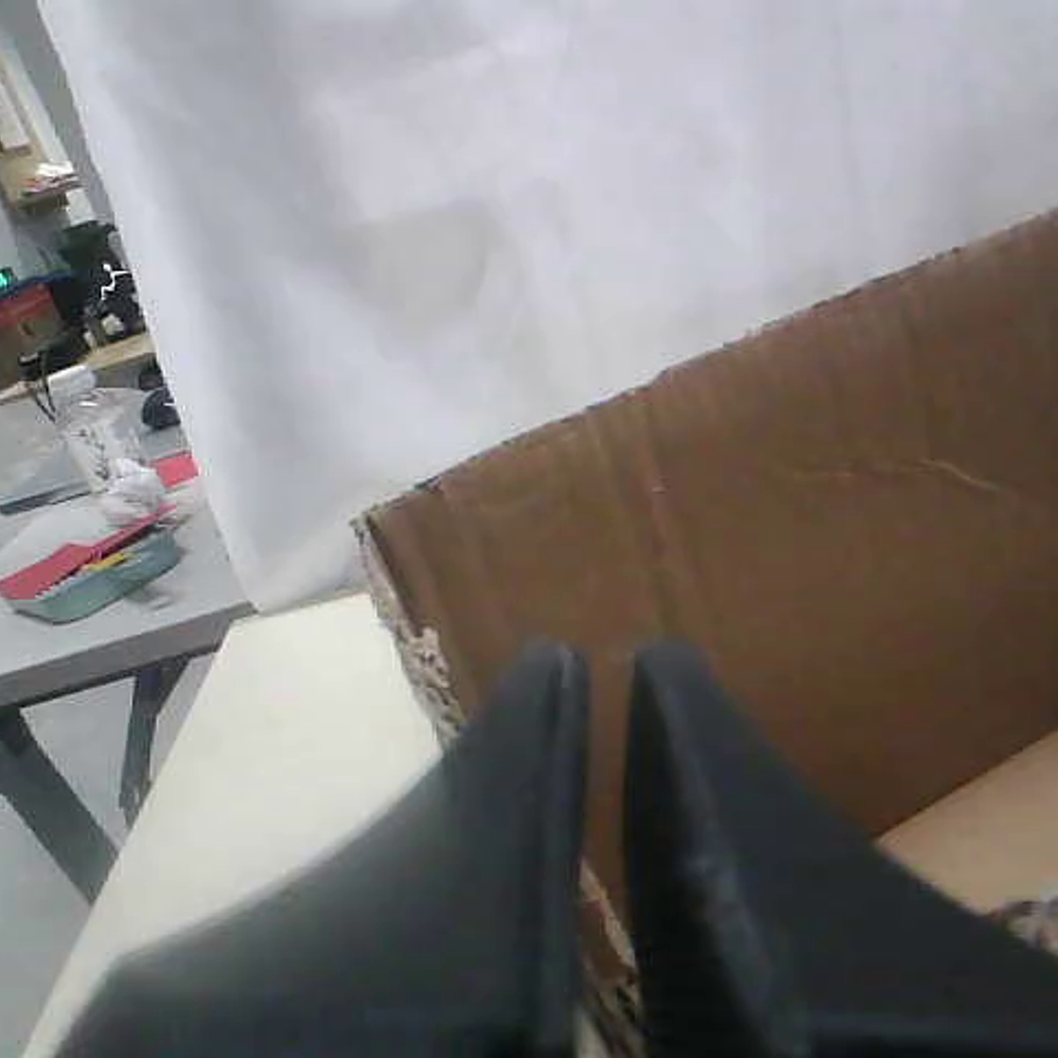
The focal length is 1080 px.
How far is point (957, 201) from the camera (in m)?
0.69
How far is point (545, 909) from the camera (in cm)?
6.5
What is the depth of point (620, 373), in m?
0.71
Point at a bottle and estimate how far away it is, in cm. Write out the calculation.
Position in the image: (95, 419)
Edge pixels: (69, 368), (115, 460)
Apparent size = √((115 − 69)² + (460 − 368)²) = 103 px
True size ≈ 12.2 cm
Depth = focal length × true size / apparent size = 1080 × 12.2 / 103 = 127.9 cm
